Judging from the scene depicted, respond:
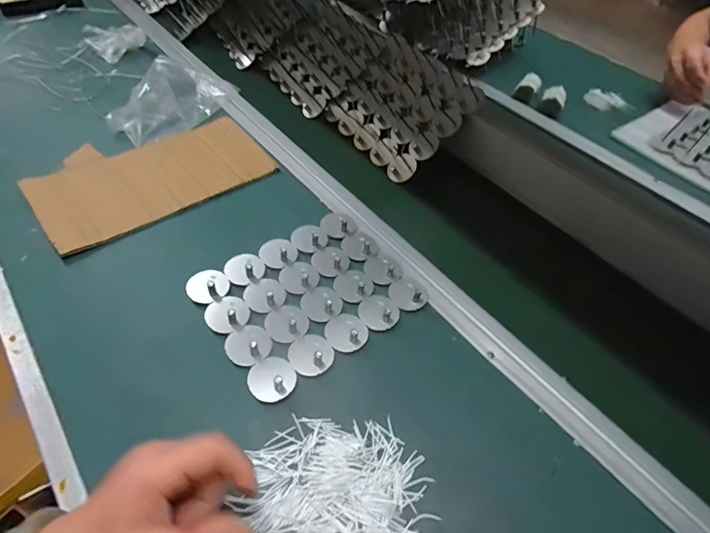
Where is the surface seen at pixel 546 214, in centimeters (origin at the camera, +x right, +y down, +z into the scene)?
(25.0, -6.7, 55.0)

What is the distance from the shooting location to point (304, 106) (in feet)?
2.437

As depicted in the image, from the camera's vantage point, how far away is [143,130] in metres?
0.649

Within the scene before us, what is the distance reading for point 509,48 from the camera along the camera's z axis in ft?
3.087

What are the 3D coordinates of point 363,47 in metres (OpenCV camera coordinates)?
(0.014, -0.376, 0.724)

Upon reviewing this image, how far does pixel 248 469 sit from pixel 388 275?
0.281 meters

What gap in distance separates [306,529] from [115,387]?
0.304 metres

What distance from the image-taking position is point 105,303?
0.504m

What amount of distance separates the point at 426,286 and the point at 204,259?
285mm

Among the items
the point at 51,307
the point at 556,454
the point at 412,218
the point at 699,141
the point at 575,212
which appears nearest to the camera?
the point at 556,454

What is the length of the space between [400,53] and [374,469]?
2.031 ft

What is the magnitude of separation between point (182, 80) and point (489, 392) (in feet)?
2.271

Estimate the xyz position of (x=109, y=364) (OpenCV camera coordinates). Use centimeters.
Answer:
(-29.2, 11.7, 50.2)

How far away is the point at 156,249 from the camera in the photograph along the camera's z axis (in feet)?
1.727

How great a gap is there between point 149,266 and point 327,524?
1.188ft

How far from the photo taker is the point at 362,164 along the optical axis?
0.673m

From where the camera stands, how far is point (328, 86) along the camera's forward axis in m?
0.737

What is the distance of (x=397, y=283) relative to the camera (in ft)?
1.632

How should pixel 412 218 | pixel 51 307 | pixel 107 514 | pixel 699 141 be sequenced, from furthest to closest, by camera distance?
pixel 699 141 > pixel 412 218 > pixel 51 307 > pixel 107 514

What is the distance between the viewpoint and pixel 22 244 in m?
0.494

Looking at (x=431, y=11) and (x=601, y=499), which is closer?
(x=601, y=499)

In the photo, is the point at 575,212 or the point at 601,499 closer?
the point at 601,499
